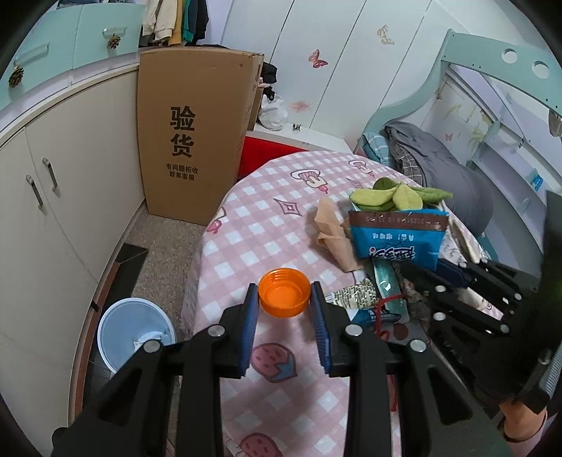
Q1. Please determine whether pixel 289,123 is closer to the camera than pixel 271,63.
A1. No.

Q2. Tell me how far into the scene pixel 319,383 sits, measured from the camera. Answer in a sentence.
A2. It's roughly 118 mm from the lens.

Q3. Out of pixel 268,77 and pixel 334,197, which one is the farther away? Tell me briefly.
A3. Pixel 268,77, by depth.

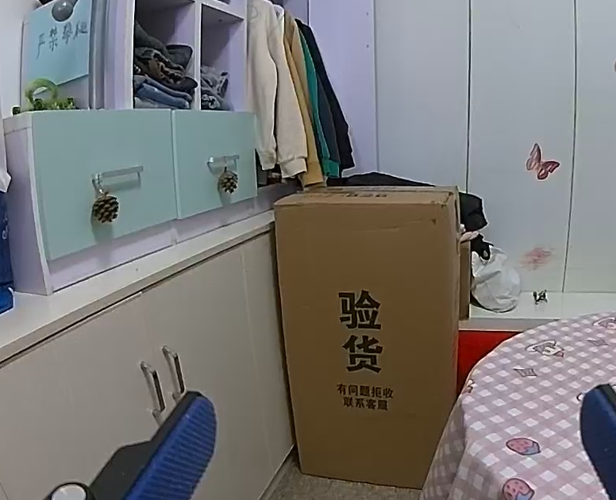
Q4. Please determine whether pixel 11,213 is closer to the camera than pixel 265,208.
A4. Yes.

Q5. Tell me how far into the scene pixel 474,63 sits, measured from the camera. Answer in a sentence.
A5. It's roughly 1614 mm from the lens.

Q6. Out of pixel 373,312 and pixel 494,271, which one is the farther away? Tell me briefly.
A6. Pixel 494,271, by depth.

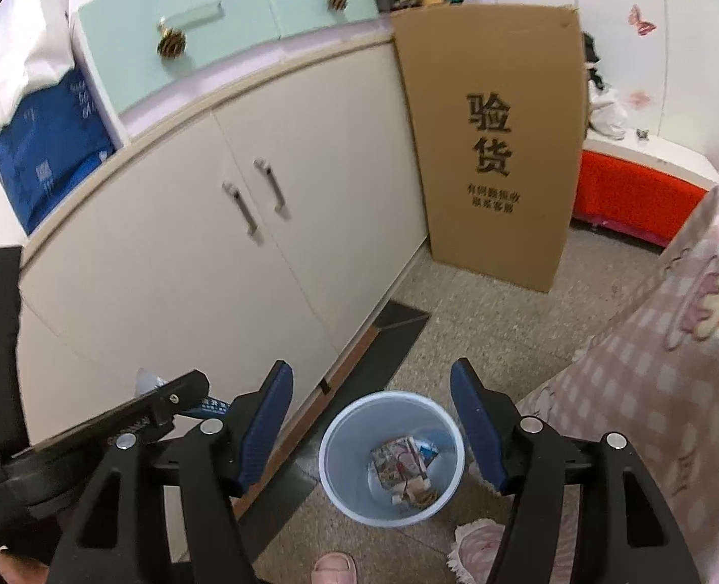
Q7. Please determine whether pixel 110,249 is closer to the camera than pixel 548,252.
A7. Yes.

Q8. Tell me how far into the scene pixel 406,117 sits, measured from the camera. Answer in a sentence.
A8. It's roughly 744 mm from the lens.

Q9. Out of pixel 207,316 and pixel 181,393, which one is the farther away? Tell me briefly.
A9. Pixel 207,316, by depth.

